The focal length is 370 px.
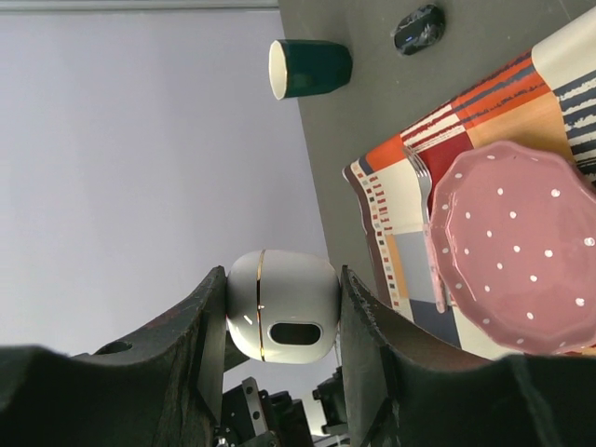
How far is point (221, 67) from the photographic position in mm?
796

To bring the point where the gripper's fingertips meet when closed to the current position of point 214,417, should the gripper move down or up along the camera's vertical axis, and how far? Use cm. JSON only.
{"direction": "down", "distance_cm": 3.6}

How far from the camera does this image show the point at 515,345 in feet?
1.120

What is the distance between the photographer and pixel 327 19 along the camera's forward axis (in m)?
0.605

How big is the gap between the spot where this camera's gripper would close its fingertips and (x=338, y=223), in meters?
0.581

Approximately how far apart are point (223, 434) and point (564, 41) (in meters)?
0.386

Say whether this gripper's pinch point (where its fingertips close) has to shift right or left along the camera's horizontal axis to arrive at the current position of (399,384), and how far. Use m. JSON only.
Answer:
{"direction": "right", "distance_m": 0.023}

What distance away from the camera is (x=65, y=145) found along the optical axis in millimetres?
699

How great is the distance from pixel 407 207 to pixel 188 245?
1.536 feet

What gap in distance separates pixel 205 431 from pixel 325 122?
2.132 feet

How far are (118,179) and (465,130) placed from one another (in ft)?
2.094

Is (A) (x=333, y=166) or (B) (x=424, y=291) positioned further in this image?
(A) (x=333, y=166)

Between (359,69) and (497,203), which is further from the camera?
(359,69)

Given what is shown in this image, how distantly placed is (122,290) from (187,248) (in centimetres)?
15.0

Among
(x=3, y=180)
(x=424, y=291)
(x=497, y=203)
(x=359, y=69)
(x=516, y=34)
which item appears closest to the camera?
(x=516, y=34)

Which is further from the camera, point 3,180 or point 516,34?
point 3,180

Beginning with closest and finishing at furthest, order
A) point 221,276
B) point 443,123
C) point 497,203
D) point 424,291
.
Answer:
point 221,276, point 497,203, point 443,123, point 424,291

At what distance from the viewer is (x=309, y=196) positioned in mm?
848

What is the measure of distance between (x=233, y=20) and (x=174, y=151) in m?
0.325

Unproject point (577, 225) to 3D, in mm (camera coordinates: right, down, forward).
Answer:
(216, -1, 278)

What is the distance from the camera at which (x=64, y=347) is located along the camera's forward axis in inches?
27.08

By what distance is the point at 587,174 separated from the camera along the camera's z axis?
0.893 feet

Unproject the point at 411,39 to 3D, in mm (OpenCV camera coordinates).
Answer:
(123, -203, 393)

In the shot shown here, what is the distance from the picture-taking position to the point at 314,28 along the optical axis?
0.656 metres

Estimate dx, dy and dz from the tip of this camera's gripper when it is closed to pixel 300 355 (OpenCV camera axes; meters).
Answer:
(0.005, 0.032, -0.002)

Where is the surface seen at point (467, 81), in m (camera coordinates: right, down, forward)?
(0.170, -0.145, 0.362)

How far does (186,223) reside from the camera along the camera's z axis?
0.764 meters
